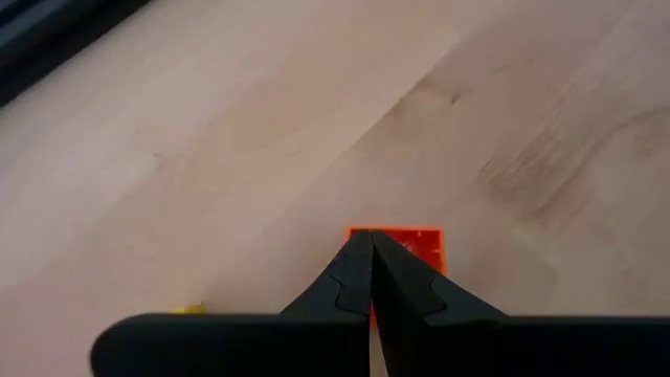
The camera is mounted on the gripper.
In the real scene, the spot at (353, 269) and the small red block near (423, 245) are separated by 0.052 metres, point to point.
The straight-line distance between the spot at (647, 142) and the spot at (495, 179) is 0.071 metres.
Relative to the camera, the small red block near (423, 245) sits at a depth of 0.121 metres.
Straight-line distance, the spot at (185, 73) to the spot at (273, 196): 0.065 metres.
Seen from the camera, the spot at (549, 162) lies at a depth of 0.140 metres.
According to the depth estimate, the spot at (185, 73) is 0.142 metres from the camera.
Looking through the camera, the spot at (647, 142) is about 0.144 metres away.
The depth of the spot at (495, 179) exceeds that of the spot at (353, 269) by 0.060 metres.
